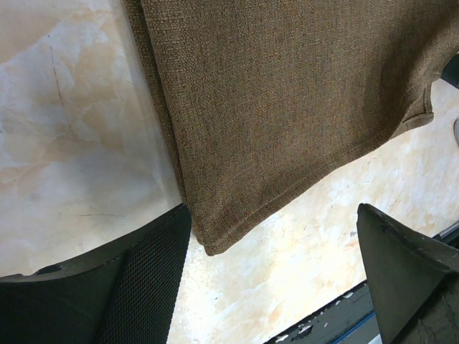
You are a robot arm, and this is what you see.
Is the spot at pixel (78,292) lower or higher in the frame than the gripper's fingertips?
lower
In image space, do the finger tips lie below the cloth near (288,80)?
yep
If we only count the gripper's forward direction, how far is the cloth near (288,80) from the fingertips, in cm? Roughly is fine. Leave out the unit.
7
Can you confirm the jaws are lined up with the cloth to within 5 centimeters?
yep
